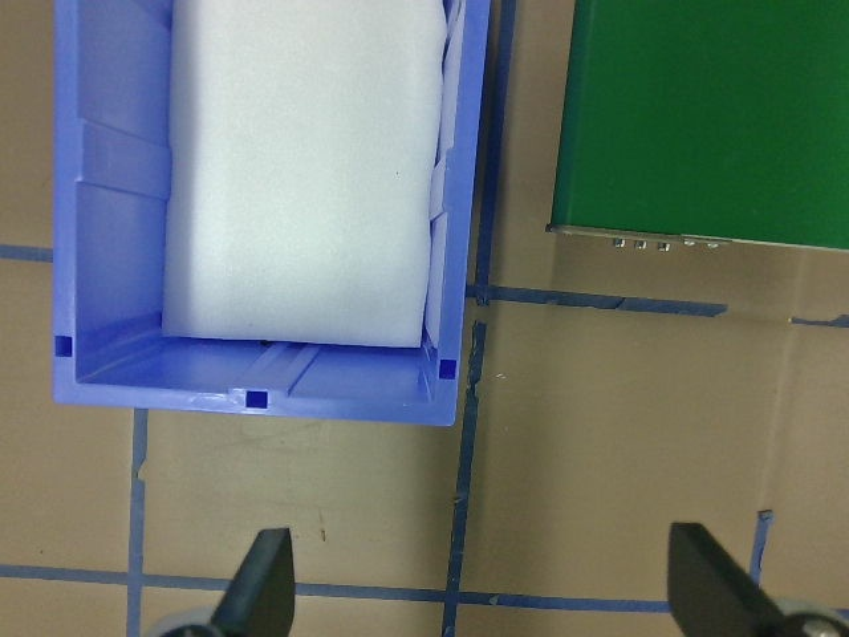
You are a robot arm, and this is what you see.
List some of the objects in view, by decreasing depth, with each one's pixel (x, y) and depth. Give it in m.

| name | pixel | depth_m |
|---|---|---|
| white foam sheet | [304, 133] | 0.395 |
| green box | [703, 120] | 0.366 |
| blue plastic bin | [113, 167] | 0.325 |

